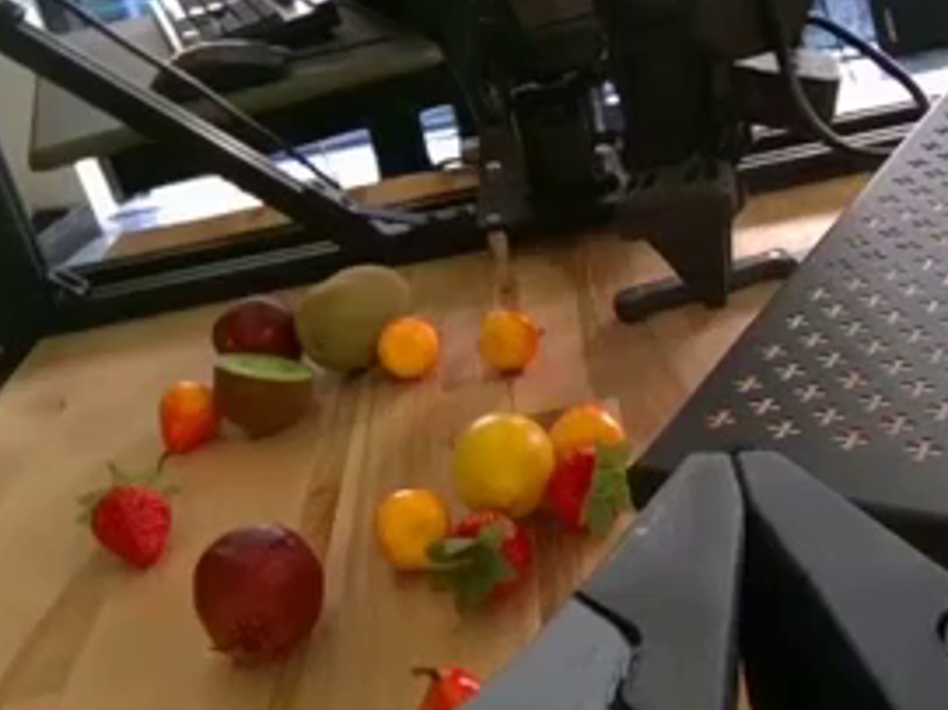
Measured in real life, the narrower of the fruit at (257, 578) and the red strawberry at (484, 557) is the red strawberry.
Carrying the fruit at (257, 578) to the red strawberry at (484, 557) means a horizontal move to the right in the frame.
